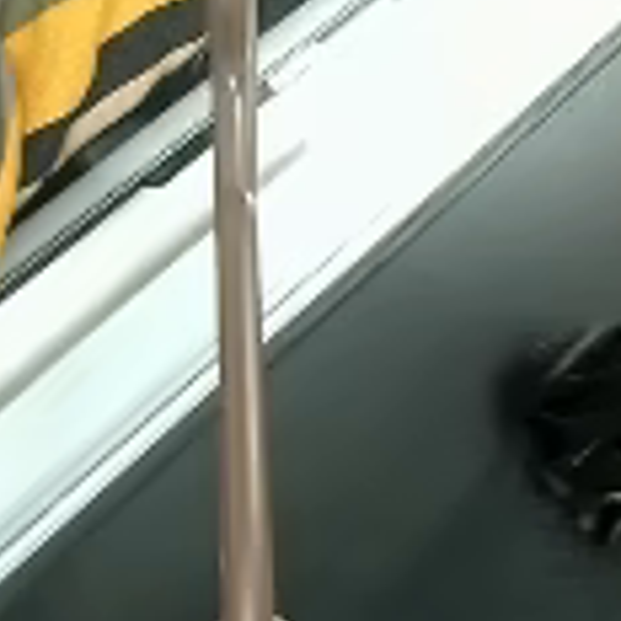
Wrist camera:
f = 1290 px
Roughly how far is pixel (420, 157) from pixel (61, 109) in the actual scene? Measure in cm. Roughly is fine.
13 cm
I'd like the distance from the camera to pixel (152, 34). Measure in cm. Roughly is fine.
42 cm
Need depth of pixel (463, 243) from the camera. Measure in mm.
449 mm
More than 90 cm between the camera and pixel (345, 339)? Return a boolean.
false
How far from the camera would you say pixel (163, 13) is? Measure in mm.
425 mm
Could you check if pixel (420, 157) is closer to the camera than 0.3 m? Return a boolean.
false
